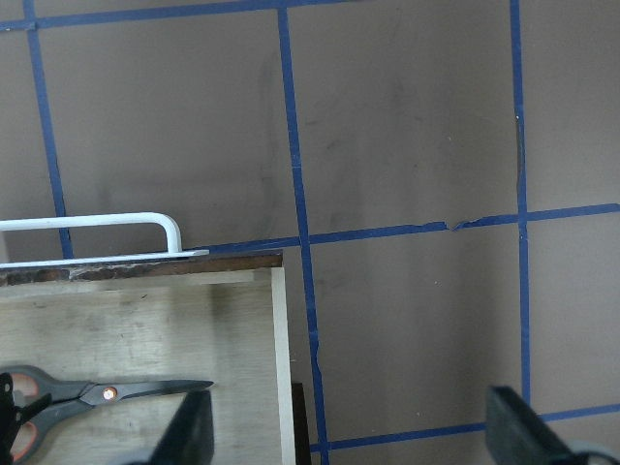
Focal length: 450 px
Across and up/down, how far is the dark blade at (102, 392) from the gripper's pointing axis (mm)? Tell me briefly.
Shift 181 mm to the left and 88 mm down.
